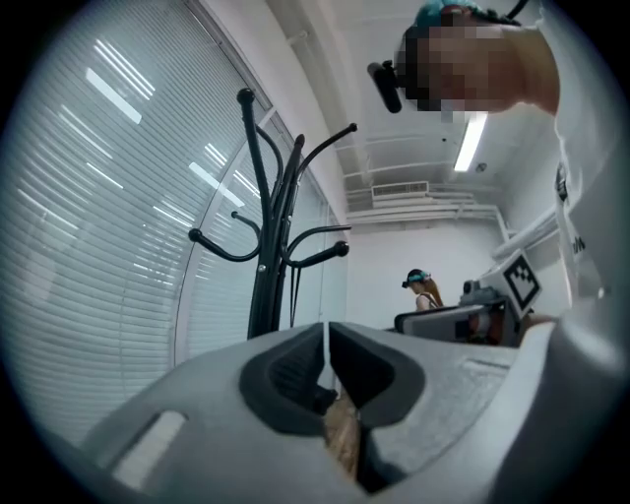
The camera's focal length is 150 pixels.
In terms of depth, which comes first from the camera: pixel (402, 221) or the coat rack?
The coat rack.
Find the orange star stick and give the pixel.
I don't see an orange star stick.
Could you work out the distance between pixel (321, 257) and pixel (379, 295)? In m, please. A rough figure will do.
About 2.7 metres.
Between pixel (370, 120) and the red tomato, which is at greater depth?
This photo doesn't show any red tomato.
